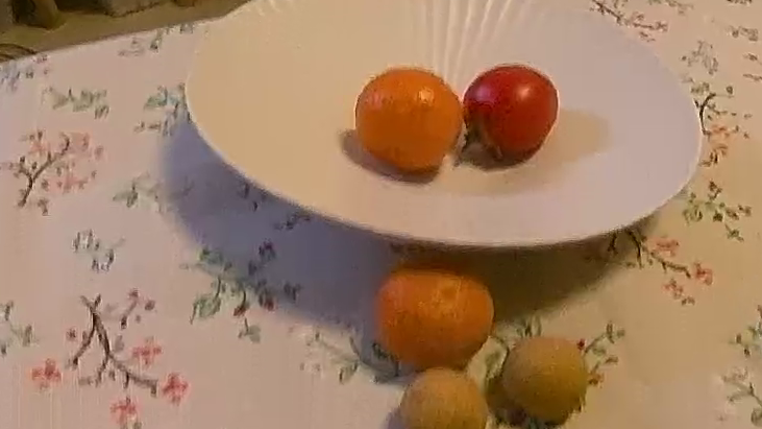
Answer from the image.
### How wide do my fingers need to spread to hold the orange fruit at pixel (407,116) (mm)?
Probably around 42 mm.

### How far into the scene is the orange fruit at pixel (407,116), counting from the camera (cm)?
It's about 29.4 cm away.

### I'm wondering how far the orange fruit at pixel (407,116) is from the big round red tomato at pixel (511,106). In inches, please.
roughly 1.8 in

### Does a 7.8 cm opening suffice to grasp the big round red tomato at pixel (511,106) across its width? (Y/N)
Y

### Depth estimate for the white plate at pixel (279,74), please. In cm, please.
The camera is 33.2 cm from the white plate at pixel (279,74).

